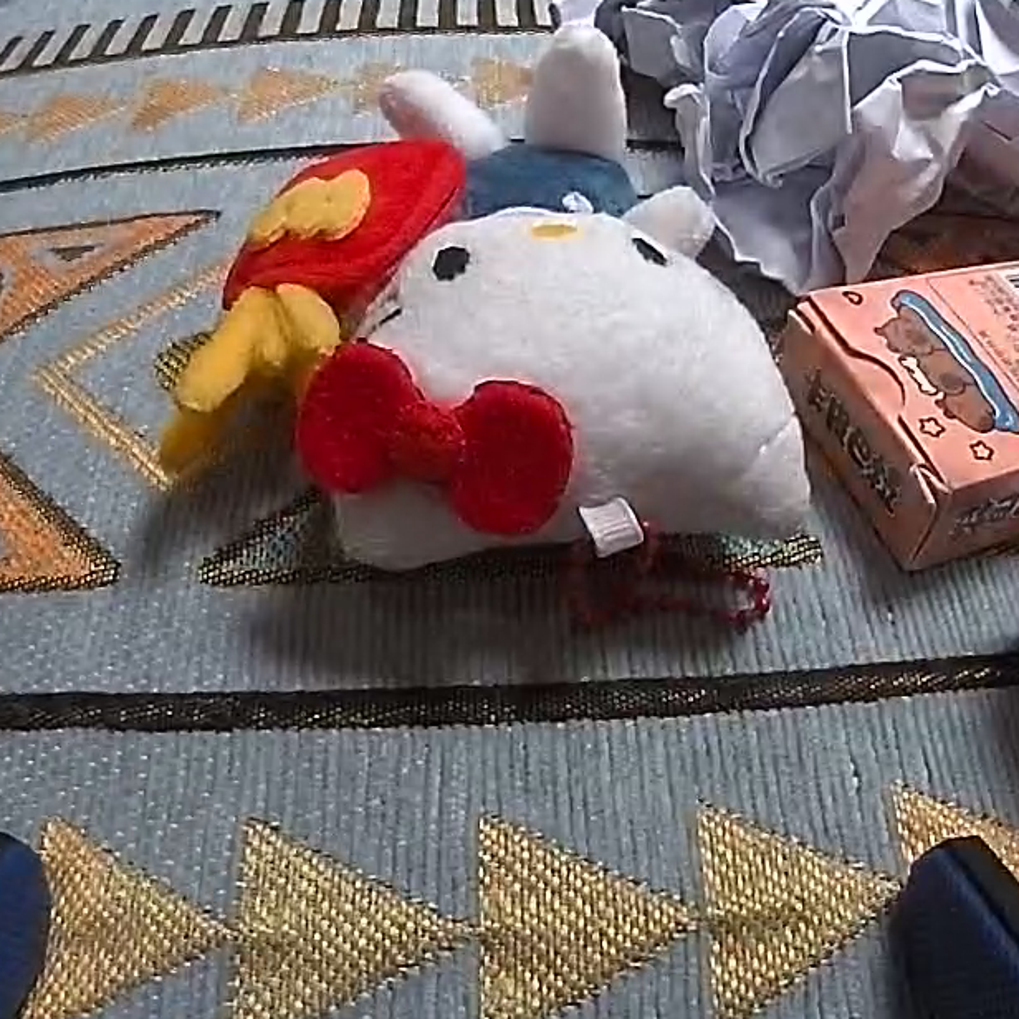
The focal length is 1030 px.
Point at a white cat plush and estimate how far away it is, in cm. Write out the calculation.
Pixel: (546, 368)
Edges: (304, 399), (772, 358)
Span in the image = √((772 - 304)² + (399 - 358)²) = 470 px
Physical span ≈ 5.6 cm
Distance = focal length × physical span / span in the image = 1030 × 5.6 / 470 = 12.3 cm
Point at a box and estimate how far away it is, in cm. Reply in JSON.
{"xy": [960, 391], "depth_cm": 13.3}
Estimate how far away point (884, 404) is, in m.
0.132
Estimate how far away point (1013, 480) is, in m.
0.127
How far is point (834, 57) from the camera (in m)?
0.140
